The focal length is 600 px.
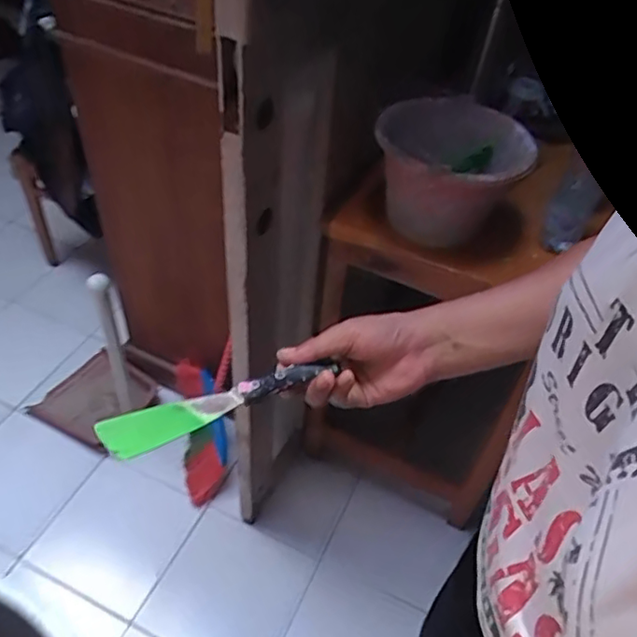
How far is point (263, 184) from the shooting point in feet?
2.60

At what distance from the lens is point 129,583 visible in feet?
4.36

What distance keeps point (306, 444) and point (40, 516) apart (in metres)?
0.65

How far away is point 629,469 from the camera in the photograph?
263 millimetres

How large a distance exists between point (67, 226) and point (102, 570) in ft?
3.72

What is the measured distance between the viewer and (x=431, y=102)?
3.273 ft

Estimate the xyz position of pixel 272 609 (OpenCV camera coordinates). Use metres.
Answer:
(-0.101, 0.634, 1.309)

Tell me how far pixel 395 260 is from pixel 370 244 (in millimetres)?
52

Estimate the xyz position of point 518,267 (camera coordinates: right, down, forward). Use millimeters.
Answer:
(327, -83, 980)

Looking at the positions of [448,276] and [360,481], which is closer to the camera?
[448,276]

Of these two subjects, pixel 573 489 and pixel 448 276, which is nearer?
pixel 573 489

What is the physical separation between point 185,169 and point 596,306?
3.058 feet

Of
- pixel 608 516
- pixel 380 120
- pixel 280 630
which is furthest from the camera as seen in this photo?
pixel 280 630

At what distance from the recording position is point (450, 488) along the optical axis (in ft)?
4.76

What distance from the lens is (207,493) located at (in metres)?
1.45

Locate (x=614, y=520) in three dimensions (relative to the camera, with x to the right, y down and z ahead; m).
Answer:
(0.128, 0.088, 0.261)

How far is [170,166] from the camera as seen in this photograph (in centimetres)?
109.6

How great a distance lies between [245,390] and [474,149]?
71.0cm

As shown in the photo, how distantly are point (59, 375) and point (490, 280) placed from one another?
4.368ft

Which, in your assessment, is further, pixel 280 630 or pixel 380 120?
pixel 280 630

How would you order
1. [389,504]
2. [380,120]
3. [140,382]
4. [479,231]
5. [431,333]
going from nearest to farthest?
[431,333], [380,120], [479,231], [389,504], [140,382]

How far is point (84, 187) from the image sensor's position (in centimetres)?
159.2

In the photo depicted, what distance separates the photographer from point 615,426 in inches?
12.45
